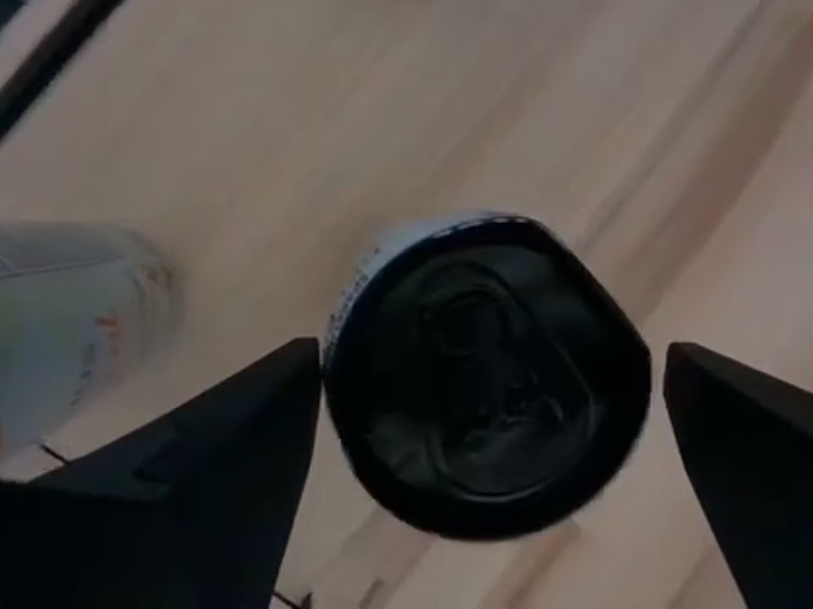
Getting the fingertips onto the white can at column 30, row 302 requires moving 0.094 m to the left, 0.007 m up and 0.016 m forward.
